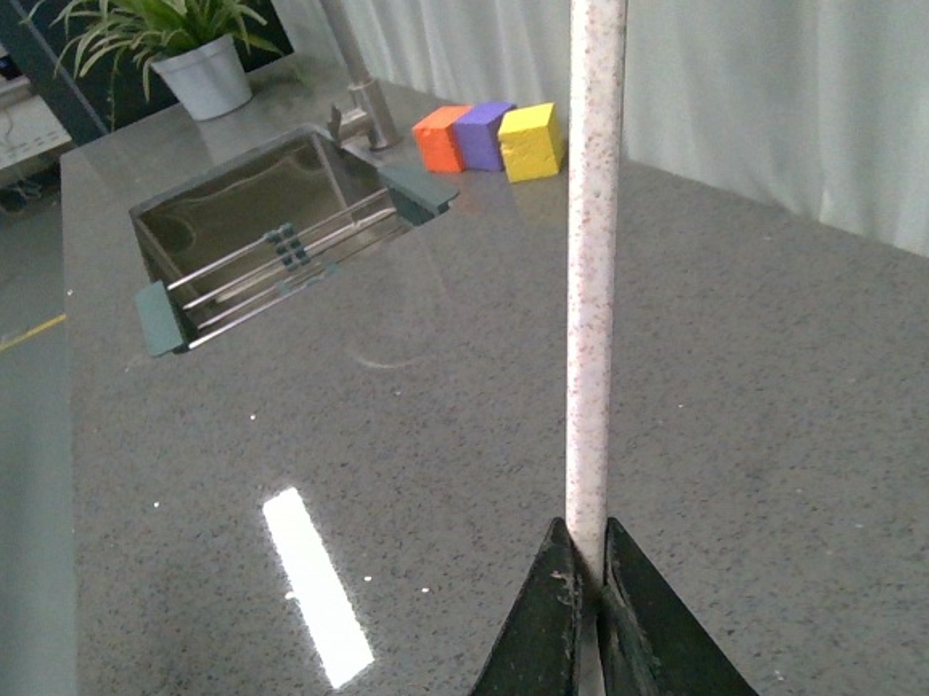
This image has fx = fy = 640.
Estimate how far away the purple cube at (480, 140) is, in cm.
75.0
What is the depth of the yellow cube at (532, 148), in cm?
72.3
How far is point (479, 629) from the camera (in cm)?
34.9
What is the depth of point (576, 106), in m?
0.074
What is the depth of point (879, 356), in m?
0.413
